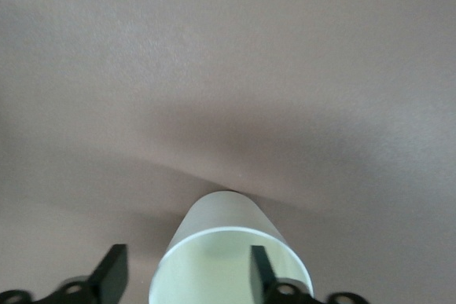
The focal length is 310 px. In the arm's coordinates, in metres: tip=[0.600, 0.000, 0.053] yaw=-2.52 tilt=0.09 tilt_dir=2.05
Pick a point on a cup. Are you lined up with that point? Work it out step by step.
Cup: pixel (200, 295)
Going straight down, the gripper lands at: (193, 225)
Offset right in the picture ≈ 0.006 m
Offset up in the picture ≈ -0.026 m
Picture right, in the arm's axes = (cos(yaw), sin(yaw)) = (cos(-2.52), sin(-2.52)) = (-0.813, -0.582)
Picture up, in the arm's axes = (-sin(yaw), cos(yaw)) = (0.582, -0.813)
Move = offset right × picture right + offset up × picture up = 0.006 × (-0.813, -0.582) + (-0.026) × (0.582, -0.813) = (-0.020, 0.018) m
New position = tip + move = (0.600, 0.000) + (-0.020, 0.018) = (0.580, 0.018) m
Length of the move = √((-0.020)² + 0.018²) = 0.027 m
Lined up (within 0.02 m)? 0.027 ≥ 0.02, so no
